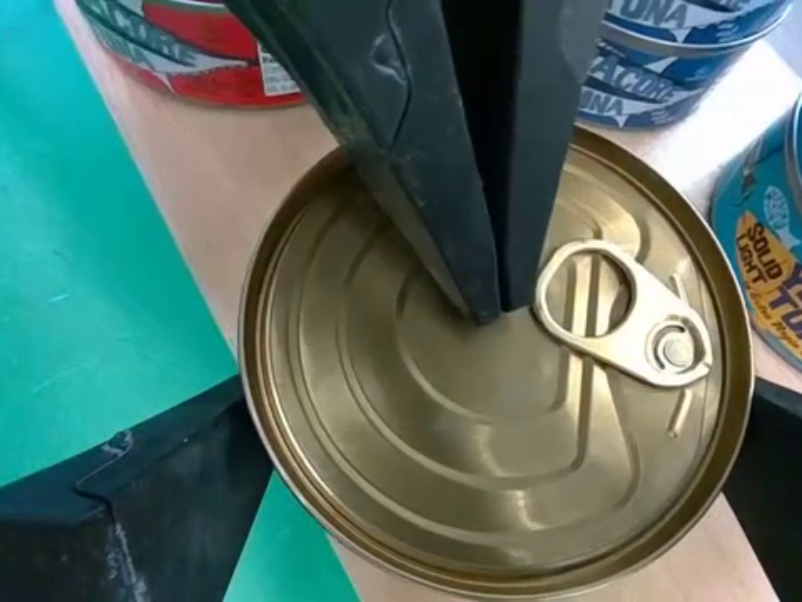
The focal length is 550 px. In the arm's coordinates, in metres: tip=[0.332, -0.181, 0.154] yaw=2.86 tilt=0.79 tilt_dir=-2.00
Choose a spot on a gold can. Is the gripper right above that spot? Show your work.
Gold can: at (485, 385)
Where the gripper would land: (503, 394)
Error right in the image ~ -0.008 m
Error up in the image ~ -0.004 m
Image right, in the arm's axes = (cos(yaw), sin(yaw)) = (cos(2.86), sin(2.86)) = (-0.961, 0.278)
Image up, in the arm's axes = (-sin(yaw), cos(yaw)) = (-0.278, -0.961)
Move = error right * image right + error up * image up = -0.008 * (-0.961, 0.278) + (-0.004) * (-0.278, -0.961) = (0.009, 0.002) m
New position = tip + move = (0.332, -0.181) + (0.009, 0.002) = (0.341, -0.179) m
Distance to move = sqrt(0.009**2 + 0.002**2) = 0.009 m
Lined up (within 0.02 m)? 0.009 < 0.02, so yes
